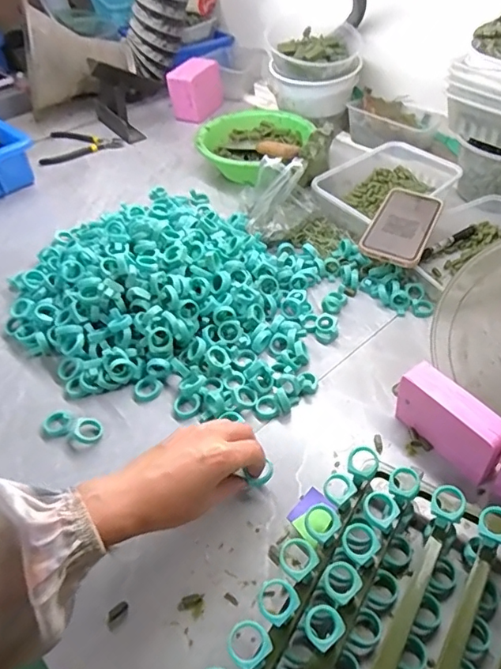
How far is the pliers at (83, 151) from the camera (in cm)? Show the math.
Opposite edges: (39, 161), (124, 144)
True size across the line of sight ≈ 16.4 cm
Size in the image = √((124 - 39)² + (161 - 144)²) = 87 px
Focal length ≈ 510 px
Distance = focal length · true size / size in the image = 510 · 16.4 / 87 = 96.1 cm
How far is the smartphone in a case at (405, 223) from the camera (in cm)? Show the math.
Opposite edges: (415, 192), (384, 261)
True size across the line of sight ≈ 10.2 cm
Size in the image = √((415 - 384)² + (261 - 192)²) = 76 px
Distance = focal length · true size / size in the image = 510 · 10.2 / 76 = 68.4 cm
